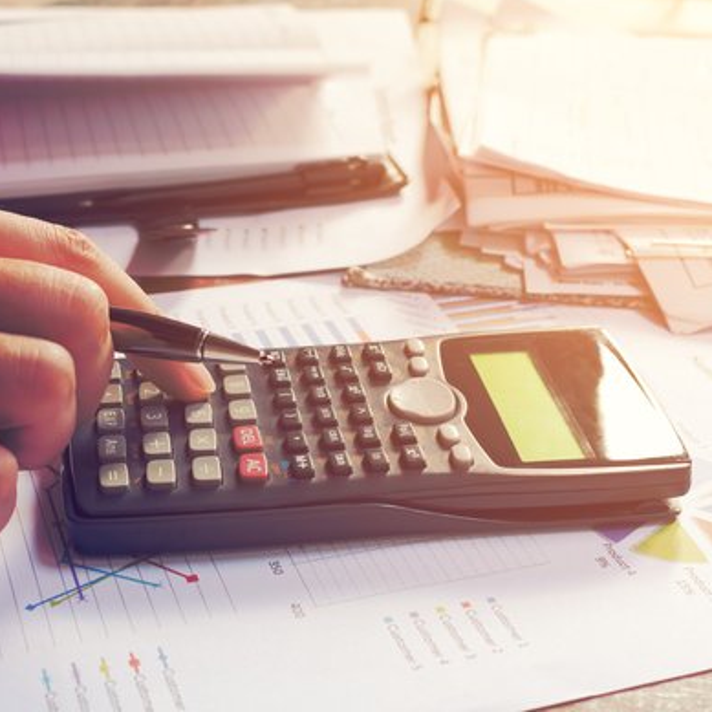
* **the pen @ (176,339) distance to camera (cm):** 42
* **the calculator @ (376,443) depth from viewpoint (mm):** 423
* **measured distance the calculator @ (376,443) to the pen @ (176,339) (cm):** 6
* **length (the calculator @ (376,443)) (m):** 0.15
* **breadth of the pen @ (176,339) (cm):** 1
